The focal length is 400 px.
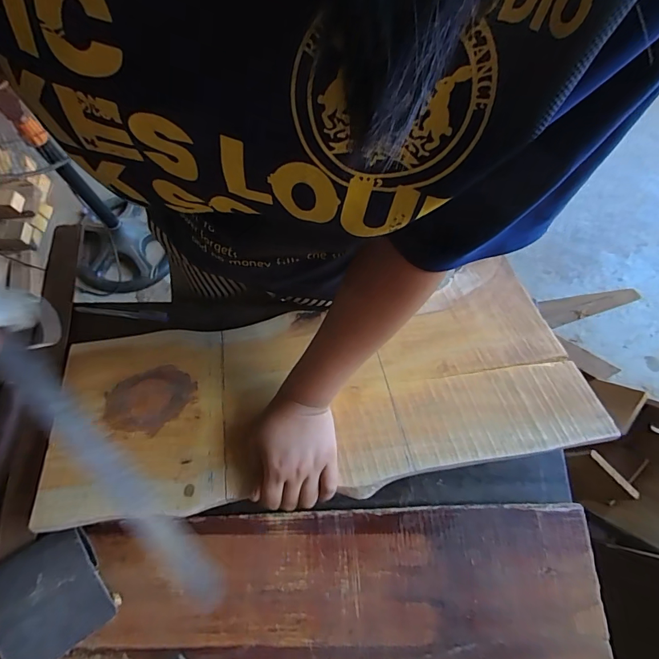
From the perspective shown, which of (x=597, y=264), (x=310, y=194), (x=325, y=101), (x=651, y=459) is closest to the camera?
(x=325, y=101)

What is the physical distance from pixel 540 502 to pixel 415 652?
21.9cm

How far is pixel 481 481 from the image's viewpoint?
19.70 inches

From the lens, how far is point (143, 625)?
440mm

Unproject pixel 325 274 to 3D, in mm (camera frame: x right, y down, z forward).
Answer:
(-4, -59, 432)

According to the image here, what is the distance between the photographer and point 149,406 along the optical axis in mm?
477

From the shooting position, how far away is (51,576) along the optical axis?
426 mm

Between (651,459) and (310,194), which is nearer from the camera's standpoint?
(310,194)

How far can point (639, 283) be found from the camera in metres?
1.408

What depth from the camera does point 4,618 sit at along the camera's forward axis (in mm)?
406

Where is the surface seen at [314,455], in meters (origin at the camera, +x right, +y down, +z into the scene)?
(-0.015, 0.128, 0.412)

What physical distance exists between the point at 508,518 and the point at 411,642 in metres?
0.171

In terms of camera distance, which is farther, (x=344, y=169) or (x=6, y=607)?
(x=6, y=607)

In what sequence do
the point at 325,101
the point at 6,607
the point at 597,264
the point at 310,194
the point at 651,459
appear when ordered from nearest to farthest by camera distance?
1. the point at 325,101
2. the point at 310,194
3. the point at 6,607
4. the point at 651,459
5. the point at 597,264

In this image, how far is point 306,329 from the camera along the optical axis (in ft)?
1.759

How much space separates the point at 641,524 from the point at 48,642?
0.879m

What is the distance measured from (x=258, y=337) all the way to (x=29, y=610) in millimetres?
368

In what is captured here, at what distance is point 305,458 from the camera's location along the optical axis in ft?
1.333

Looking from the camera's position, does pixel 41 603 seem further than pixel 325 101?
Yes

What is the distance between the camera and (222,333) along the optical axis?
21.14 inches

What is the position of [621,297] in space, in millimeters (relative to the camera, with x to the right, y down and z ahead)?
(617, -68, 853)

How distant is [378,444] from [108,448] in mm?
301

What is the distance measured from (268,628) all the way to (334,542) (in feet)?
0.360
